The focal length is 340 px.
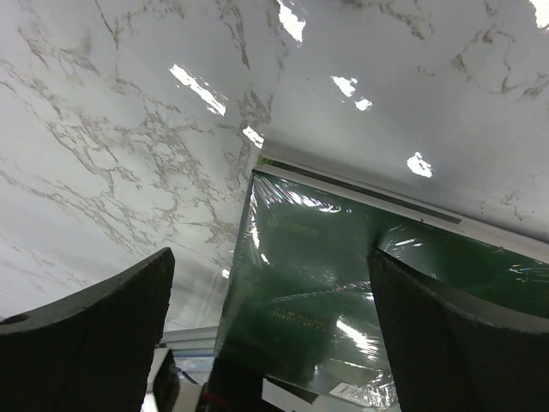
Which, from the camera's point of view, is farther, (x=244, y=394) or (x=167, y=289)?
(x=244, y=394)

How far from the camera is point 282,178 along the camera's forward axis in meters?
0.137

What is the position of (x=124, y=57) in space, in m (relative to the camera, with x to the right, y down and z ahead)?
(-0.053, -0.053, 0.119)

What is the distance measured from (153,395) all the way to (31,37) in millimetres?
217

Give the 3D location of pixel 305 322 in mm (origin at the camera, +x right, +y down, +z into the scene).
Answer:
(21, 76, 220)

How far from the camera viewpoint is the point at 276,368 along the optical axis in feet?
0.927

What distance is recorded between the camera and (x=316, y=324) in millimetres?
218

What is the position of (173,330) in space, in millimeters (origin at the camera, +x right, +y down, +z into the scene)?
(-126, 156, 423)

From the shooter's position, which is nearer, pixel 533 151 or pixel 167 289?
pixel 533 151

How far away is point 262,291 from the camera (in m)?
0.205

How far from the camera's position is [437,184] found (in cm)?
13.1

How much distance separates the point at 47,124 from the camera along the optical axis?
158mm

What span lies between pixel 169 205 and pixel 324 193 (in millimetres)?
96

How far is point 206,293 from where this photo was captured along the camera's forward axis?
0.950 ft

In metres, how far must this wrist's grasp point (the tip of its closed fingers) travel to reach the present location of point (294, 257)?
0.029

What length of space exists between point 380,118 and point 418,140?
0.016 metres

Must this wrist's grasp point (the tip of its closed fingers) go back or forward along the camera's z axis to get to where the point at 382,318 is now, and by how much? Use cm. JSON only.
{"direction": "back", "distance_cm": 2.3}

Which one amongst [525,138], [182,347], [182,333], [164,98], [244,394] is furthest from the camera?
[182,347]

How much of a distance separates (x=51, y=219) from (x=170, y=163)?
0.143m

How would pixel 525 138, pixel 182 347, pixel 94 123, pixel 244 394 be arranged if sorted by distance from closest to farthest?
pixel 525 138
pixel 94 123
pixel 244 394
pixel 182 347

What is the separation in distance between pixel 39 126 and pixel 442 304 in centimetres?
18.5

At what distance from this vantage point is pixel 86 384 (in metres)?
0.078

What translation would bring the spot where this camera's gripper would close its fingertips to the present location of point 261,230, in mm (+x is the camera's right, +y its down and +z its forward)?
(-4, -9, 16)

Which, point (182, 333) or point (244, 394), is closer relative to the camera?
point (244, 394)

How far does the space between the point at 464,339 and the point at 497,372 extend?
1.0 centimetres

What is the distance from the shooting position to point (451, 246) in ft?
0.470

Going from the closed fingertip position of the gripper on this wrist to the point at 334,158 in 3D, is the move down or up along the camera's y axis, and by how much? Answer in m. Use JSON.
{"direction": "up", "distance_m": 0.040}
